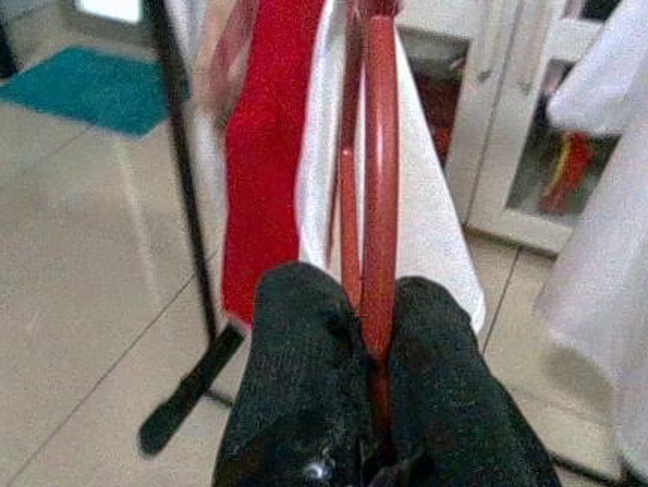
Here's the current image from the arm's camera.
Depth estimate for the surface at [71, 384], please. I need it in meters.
0.939 meters

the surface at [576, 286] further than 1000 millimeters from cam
no

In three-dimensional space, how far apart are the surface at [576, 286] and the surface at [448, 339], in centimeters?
58.8 centimeters

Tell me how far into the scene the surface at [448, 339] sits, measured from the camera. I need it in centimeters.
7.7 centimeters

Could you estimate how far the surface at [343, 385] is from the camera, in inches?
2.7 inches

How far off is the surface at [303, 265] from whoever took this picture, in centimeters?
9.3 centimeters

